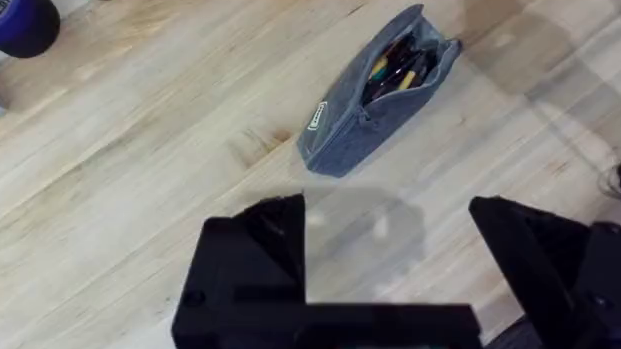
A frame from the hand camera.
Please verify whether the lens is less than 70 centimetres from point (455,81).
Yes

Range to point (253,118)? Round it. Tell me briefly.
About 48 centimetres from the camera.

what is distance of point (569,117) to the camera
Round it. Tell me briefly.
49 centimetres or so.

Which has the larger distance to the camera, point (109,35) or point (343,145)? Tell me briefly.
I'd go with point (109,35).

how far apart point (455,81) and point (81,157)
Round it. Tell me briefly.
Looks like 51 centimetres.

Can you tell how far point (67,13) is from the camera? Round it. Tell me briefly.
About 49 centimetres from the camera.

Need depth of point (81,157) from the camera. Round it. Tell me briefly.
Depth: 47 centimetres.

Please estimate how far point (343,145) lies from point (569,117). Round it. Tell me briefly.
Around 32 centimetres.

